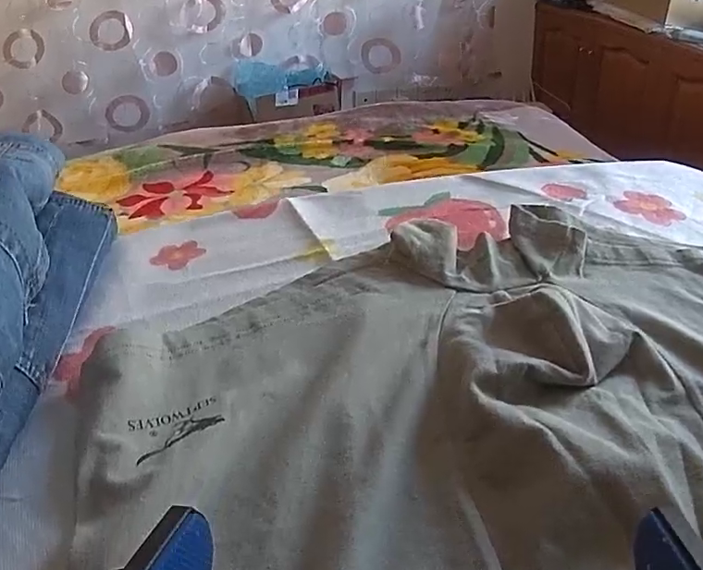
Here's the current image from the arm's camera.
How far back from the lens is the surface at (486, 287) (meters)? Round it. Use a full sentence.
The distance from the camera to the surface at (486, 287) is 0.30 m.
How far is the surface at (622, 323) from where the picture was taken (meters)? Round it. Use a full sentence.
The surface at (622, 323) lies at roughly 0.26 m from the camera.
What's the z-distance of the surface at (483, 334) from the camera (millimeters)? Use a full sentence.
Along the camera's viewing axis, the surface at (483, 334) is 259 mm out.
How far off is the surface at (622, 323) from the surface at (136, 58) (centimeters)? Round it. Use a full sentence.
Taking depth into account, the surface at (136, 58) and the surface at (622, 323) are 201 cm apart.
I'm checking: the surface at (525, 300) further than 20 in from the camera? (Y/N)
N
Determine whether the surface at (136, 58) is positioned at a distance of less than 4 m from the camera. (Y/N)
Y
